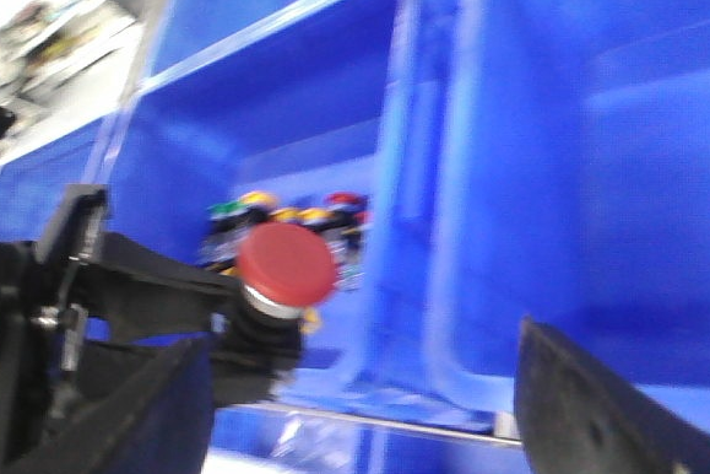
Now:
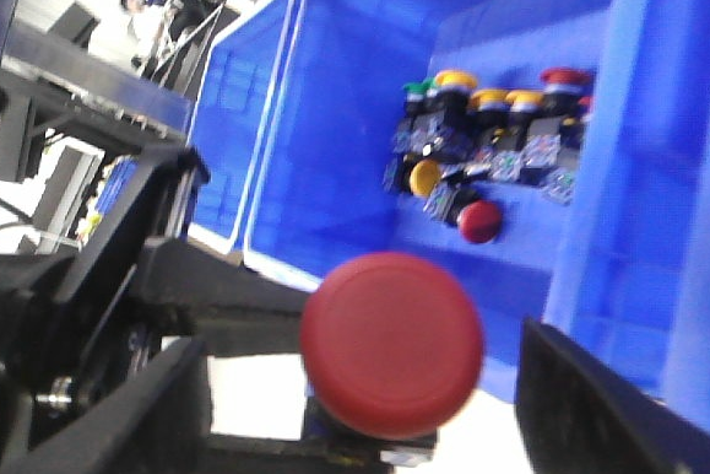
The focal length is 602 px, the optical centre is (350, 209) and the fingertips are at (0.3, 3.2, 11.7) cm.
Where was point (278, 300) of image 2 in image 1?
[189, 278]
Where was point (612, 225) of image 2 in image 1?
[391, 269]
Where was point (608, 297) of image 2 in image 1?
[390, 318]
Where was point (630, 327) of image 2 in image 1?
[403, 337]
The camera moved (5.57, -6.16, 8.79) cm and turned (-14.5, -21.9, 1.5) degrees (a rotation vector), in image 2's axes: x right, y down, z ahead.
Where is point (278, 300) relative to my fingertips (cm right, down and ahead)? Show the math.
Same point in image 1: (189, 278)
Lens distortion: small
Without the rotation = (189, 278) rotated by (14.5, 21.9, -1.5) degrees = (424, 124)
Disparity in y = 124 - 300 = -176 px
Pixels from centre = 124 - 209 = -85 px
Depth = (focal length * move down - pixels from centre * move ahead) / disparity = (602 * (-6.16) - (-85) * 8.79) / (-176) = (-3708.32 - (-747.15)) / (-176) = -2961.17 / (-176) = 16.8 cm
Right of the camera = (x - centre x) * depth / focal length = (278 - 350) * 16.8 / 602 = -2.0 cm
Down from the camera = (y - centre y) * depth / focal length = (300 - 209) * 16.8 / 602 = 2.5 cm
From the fingertips = (right, down, depth) - fingertips = (-2.0, 2.5, 16.8) - (0.3, 3.2, 11.7) = (-2.3, -0.7, 5.1) cm
Between the fingers? no
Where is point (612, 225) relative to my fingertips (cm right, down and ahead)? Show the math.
Same point in image 1: (391, 269)
Lens distortion: small
Without the rotation = (391, 269) rotated by (14.5, 21.9, -1.5) degrees = (643, 107)
Disparity in y = 107 - 225 = -118 px
Pixels from centre = 107 - 209 = -102 px
Depth = (focal length * move down - pixels from centre * move ahead) / disparity = (602 * (-6.16) - (-102) * 8.79) / (-118) = (-3708.32 - (-896.58)) / (-118) = -2811.74 / (-118) = 23.8 cm
Right of the camera = (x - centre x) * depth / focal length = (612 - 350) * 23.8 / 602 = 10.4 cm
Down from the camera = (y - centre y) * depth / focal length = (225 - 209) * 23.8 / 602 = 0.6 cm
From the fingertips = (right, down, depth) - fingertips = (10.4, 0.6, 23.8) - (0.3, 3.2, 11.7) = (10.1, -2.6, 12.1) cm
Between the fingers? no
